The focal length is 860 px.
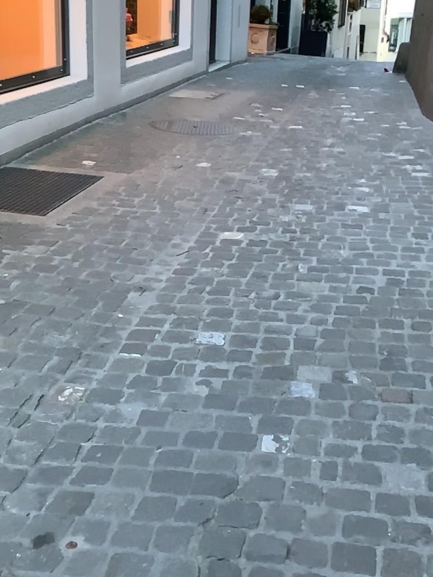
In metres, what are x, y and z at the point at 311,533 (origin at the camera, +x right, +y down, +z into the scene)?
(0.22, 0.55, 1.96)

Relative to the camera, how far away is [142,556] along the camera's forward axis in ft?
6.19

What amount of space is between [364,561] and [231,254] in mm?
2078

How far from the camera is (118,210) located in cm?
441

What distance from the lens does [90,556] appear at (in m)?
1.89

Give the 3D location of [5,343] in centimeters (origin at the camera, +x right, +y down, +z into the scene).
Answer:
(-71, 18, 289)

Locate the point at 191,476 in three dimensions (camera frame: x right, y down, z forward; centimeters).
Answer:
(-6, 47, 218)

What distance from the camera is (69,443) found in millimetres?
2338

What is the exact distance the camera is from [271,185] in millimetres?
4931

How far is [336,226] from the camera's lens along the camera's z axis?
4186mm

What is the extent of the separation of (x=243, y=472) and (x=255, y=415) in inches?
11.6

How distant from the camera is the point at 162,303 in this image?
326 centimetres

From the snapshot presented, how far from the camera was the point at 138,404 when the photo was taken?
2548 millimetres

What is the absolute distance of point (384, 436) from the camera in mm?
2348
